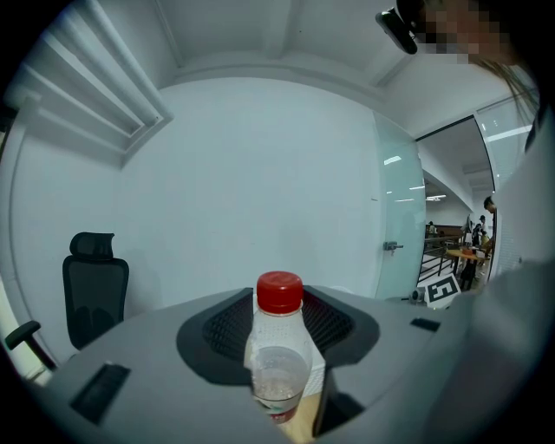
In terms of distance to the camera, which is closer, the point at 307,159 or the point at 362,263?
the point at 307,159

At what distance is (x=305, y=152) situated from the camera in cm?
94.5

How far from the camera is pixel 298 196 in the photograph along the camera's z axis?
37.23 inches

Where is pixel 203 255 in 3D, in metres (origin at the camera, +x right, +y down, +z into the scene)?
(-0.527, 0.240, 0.852)

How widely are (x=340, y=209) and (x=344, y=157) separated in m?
0.469

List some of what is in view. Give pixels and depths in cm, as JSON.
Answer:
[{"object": "red cap", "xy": [278, 291], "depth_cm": 8.5}]

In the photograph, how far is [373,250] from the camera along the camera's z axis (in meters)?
1.086

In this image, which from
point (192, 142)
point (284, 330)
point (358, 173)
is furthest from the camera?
point (358, 173)

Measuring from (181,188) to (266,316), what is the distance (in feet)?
3.421

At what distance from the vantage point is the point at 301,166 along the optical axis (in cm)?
94.2

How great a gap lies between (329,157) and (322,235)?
648mm

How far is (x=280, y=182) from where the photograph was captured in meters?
0.921

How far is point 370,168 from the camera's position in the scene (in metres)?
1.056

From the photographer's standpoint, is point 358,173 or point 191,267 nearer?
point 191,267

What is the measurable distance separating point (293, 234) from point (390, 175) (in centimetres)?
125.2

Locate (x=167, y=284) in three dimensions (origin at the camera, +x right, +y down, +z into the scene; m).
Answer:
(-0.870, 0.496, 0.808)

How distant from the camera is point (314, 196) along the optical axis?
0.966 m

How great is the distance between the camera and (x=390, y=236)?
111.6cm
